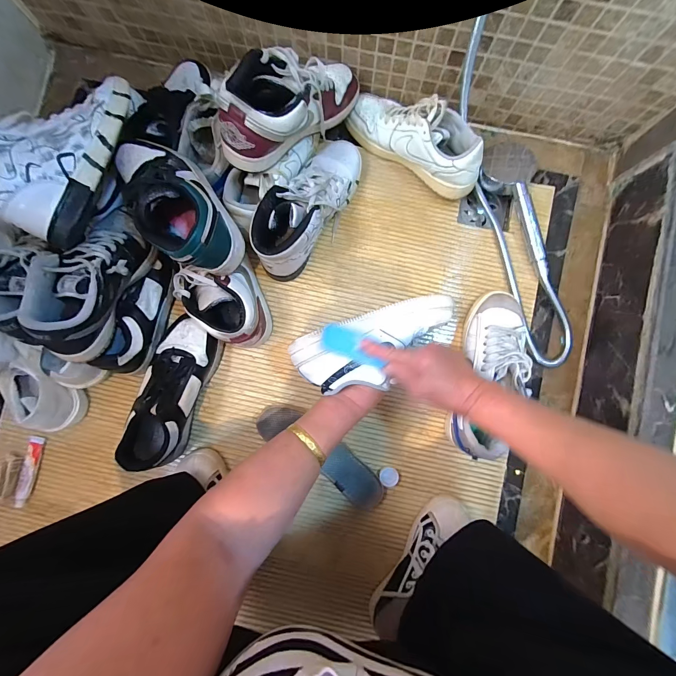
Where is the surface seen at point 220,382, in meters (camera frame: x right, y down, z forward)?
(-0.215, 0.081, 0.552)

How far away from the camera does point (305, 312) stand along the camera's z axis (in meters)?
0.561

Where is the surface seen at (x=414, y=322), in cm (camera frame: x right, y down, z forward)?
(11.7, -2.4, 46.1)

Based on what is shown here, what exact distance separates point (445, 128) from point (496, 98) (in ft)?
0.381

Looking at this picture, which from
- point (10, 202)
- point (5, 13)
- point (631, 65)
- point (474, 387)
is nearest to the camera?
point (474, 387)

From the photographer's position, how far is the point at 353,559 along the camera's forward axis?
1.806 feet

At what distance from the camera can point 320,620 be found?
1.725ft

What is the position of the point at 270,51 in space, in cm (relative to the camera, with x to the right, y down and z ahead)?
(-9.9, -41.9, 44.2)

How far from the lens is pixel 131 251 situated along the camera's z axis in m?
0.464

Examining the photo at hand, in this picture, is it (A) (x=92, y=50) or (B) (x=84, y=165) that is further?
(A) (x=92, y=50)

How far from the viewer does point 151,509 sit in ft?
1.280

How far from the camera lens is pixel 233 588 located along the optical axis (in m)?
0.263

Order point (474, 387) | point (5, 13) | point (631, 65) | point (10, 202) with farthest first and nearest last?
1. point (5, 13)
2. point (631, 65)
3. point (10, 202)
4. point (474, 387)

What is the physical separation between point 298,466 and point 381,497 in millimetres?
252

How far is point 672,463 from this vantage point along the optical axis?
0.765ft

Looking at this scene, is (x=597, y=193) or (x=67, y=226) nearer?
(x=67, y=226)

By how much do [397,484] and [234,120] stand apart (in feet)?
2.055

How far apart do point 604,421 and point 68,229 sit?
2.851 ft

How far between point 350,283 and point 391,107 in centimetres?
32.9

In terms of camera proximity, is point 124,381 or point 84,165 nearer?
point 84,165

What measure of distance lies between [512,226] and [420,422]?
405 mm

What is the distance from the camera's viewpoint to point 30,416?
47.2 centimetres

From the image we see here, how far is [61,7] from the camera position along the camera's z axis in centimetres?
57.9
